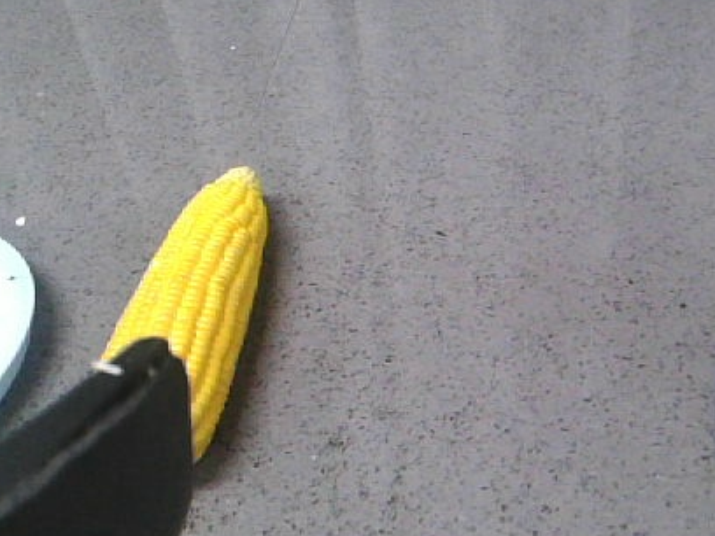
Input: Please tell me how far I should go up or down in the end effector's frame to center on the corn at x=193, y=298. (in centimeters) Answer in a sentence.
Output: The up/down move of the end effector in its own frame that lines it up with the corn at x=193, y=298 is 10.8 centimeters down.
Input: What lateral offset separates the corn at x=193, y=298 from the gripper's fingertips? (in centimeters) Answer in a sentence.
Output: The sideways correction needed to align the end effector with the corn at x=193, y=298 is 10.7 centimeters to the left.
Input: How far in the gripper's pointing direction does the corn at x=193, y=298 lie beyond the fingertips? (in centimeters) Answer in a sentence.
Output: The forward offset of the corn at x=193, y=298 from the gripper's fingertips along the gripper's pointing direction is 21.3 centimeters.
